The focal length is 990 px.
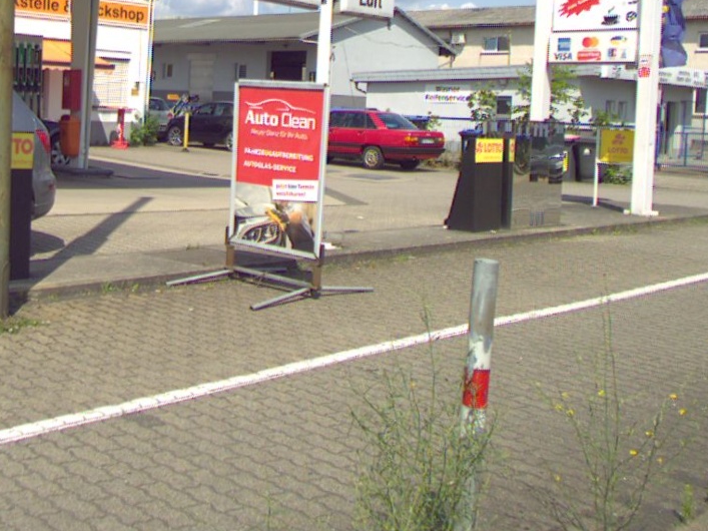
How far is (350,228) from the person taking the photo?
428 inches

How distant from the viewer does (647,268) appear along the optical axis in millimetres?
10089

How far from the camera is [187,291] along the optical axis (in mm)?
7023

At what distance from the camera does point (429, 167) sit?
26.0m

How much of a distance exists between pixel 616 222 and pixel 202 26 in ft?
165

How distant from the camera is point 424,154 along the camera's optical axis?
82.2 ft

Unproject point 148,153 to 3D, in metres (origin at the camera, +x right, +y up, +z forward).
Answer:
(-5.07, 2.63, 24.42)

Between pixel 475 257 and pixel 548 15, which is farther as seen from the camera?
pixel 548 15

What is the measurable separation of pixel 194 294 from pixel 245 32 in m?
49.9

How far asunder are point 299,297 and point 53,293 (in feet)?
5.86

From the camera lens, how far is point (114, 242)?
30.6ft

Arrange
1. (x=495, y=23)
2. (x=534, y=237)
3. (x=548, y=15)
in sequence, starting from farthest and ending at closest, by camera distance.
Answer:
(x=495, y=23), (x=548, y=15), (x=534, y=237)

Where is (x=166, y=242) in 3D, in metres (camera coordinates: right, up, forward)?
(-1.79, 0.19, 9.51)

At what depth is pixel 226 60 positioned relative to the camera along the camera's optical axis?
59183 mm

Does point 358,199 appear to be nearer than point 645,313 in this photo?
No

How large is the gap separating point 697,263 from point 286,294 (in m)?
5.26

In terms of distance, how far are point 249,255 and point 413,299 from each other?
1504 millimetres

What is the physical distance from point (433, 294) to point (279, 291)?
1.21 metres

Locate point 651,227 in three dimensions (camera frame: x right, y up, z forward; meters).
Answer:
(3.59, 0.50, 13.55)

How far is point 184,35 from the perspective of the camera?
57443 mm

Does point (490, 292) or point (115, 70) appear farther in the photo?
point (115, 70)

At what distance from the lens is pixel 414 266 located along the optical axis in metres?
9.02

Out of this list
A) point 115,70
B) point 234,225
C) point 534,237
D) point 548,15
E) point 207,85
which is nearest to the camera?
point 234,225
